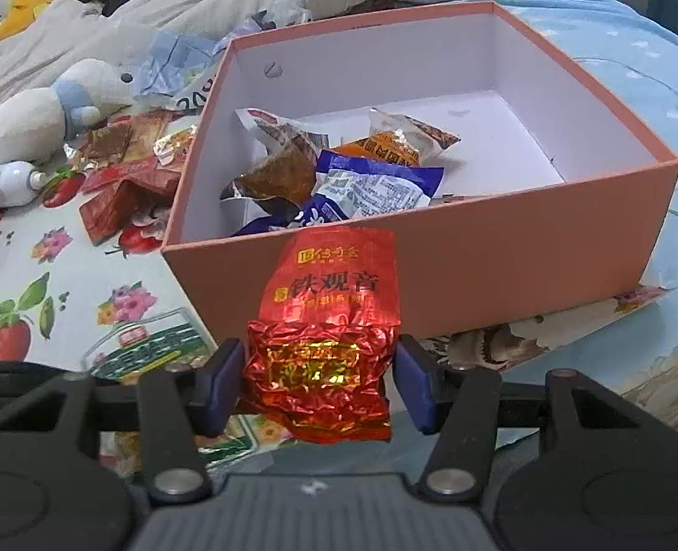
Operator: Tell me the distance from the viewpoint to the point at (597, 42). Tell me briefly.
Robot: I'd say 59.8 cm.
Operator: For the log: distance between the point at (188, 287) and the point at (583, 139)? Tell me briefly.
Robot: About 32.4 cm.
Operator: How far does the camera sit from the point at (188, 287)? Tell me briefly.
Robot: Approximately 25.5 cm.
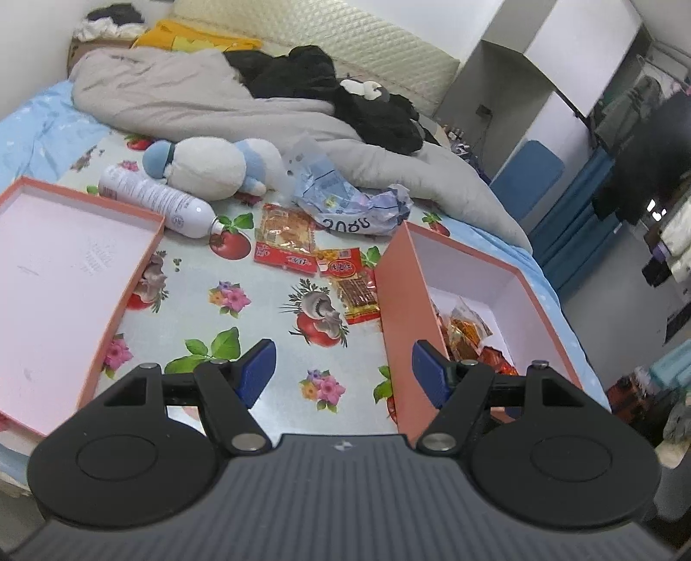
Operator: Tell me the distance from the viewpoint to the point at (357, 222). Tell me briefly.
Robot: I'd say 62.5 cm.
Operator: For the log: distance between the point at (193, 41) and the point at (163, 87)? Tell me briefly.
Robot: About 84.0 cm.
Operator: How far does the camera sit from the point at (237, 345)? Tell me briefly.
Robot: Approximately 37.6 cm.
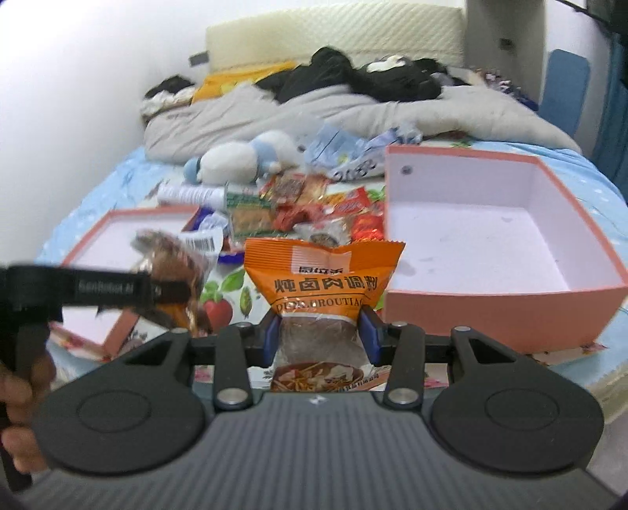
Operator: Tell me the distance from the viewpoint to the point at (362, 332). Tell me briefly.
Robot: I'd say 11.4 cm.
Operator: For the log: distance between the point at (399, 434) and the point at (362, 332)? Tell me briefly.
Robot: About 6.9 cm.
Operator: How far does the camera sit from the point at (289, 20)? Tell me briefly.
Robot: Approximately 155.7 cm.
